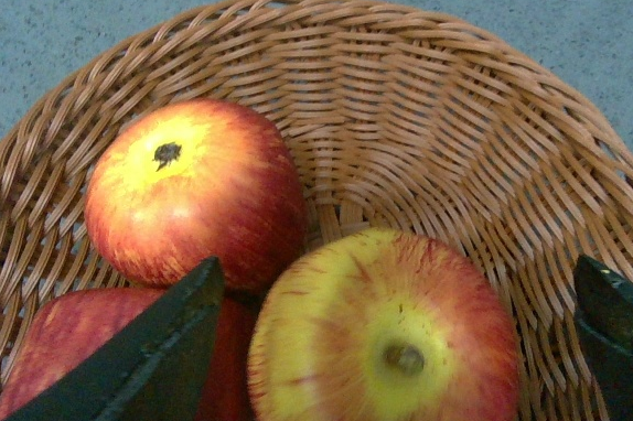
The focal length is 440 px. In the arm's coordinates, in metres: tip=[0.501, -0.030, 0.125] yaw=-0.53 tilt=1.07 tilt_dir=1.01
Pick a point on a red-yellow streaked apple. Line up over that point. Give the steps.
Red-yellow streaked apple: pixel (385, 342)
Where the gripper would land: (378, 288)
Offset right in the picture ≈ 0.001 m
Offset up in the picture ≈ -0.014 m
Picture right, in the arm's axes = (cos(yaw), sin(yaw)) = (cos(-0.53), sin(-0.53)) = (0.863, -0.506)
Picture up, in the arm's axes = (-sin(yaw), cos(yaw)) = (0.506, 0.863)
Move = offset right × picture right + offset up × picture up = 0.001 × (0.863, -0.506) + (-0.014) × (0.506, 0.863) = (-0.006, -0.013) m
Goal = tip + move = (0.501, -0.030) + (-0.006, -0.013) = (0.495, -0.043) m
Distance to move = √((-0.006)² + (-0.013)²) = 0.014 m
Lined up to begin with (within 0.02 m)? 0.014 < 0.02, so yes
